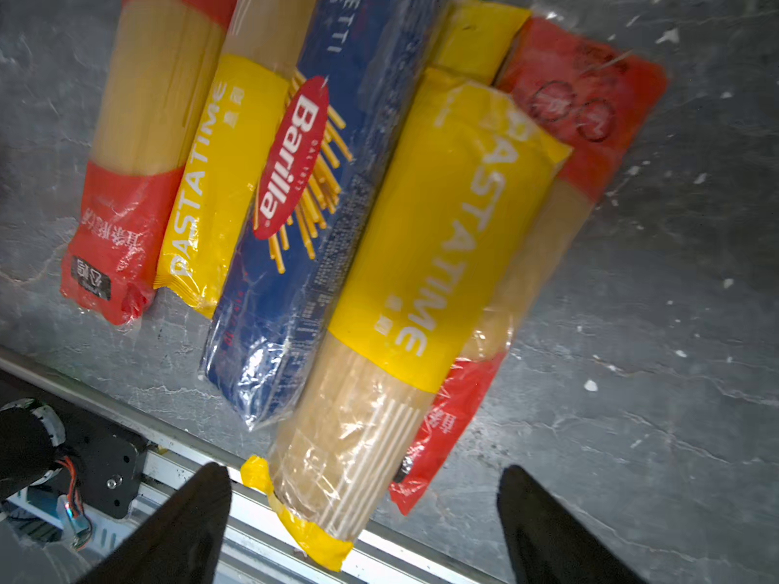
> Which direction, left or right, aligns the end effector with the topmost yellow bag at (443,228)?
Right
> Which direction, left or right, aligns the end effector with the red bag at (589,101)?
Right
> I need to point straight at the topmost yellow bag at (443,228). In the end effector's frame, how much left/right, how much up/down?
Right 43 millimetres / up 39 millimetres
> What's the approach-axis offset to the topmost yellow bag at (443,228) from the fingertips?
Roughly 104 millimetres
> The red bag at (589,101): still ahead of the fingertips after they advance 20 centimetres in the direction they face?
No
